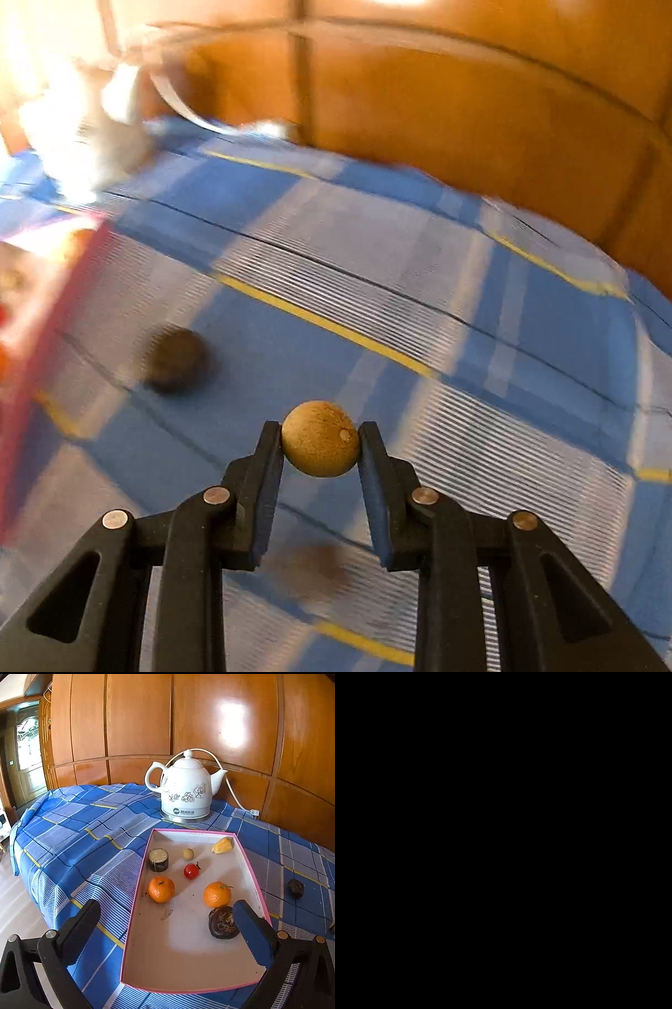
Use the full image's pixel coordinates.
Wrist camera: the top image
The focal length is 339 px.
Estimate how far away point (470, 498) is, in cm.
16.0
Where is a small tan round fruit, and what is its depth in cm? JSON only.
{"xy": [320, 440], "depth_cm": 10.4}
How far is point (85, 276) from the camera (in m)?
0.243
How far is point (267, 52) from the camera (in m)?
0.295
